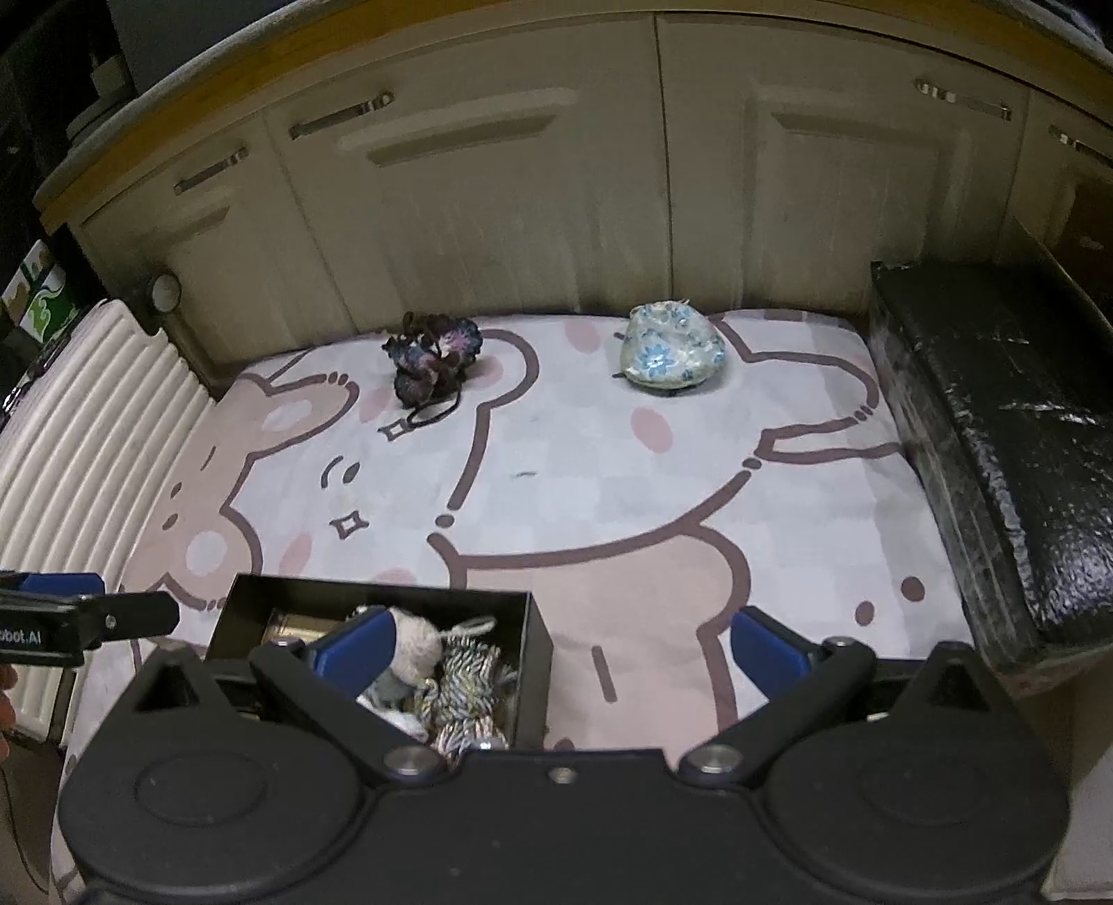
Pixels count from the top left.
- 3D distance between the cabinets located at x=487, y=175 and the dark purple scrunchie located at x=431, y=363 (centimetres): 17
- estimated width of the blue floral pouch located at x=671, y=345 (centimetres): 9
